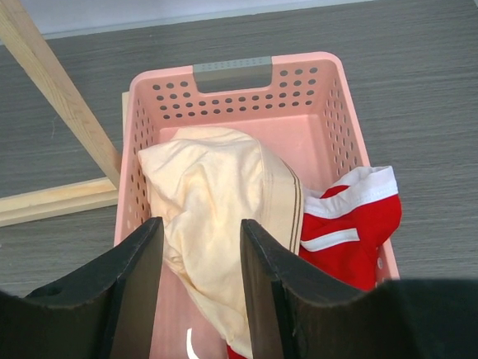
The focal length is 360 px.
Does nudging the cream briefs near [217, 187] on its right side, as the camera sees it, move it closer or farther, relative to the red briefs near [353, 217]?
=> Farther.
Which side edge, right or left, would the red briefs near [353, 217] leave the frame through if it took the shortest horizontal path out?
=> Right.
